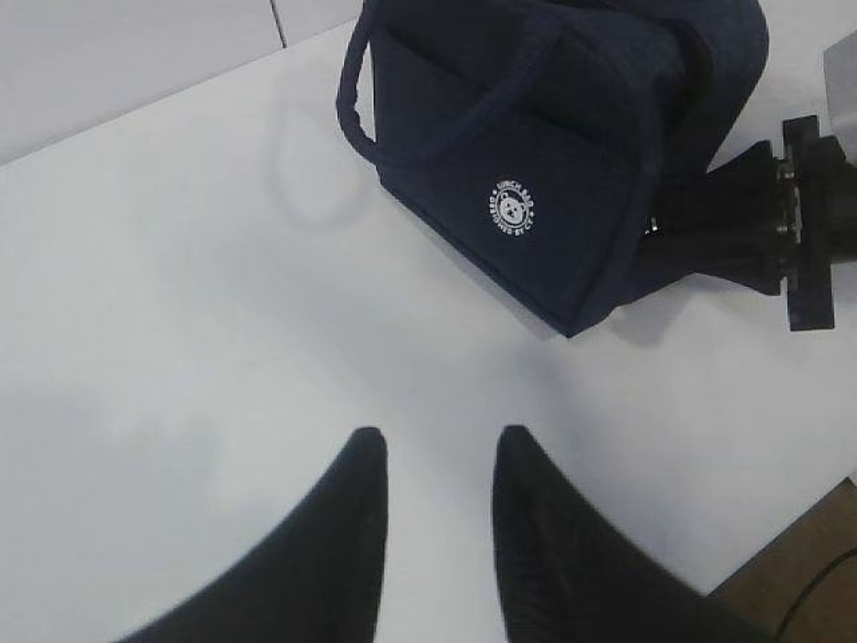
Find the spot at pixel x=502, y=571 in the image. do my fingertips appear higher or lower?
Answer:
higher
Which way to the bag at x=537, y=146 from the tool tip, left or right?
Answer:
right
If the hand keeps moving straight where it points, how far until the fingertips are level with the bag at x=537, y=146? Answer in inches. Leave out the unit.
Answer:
9.5
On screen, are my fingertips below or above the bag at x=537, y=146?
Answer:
below
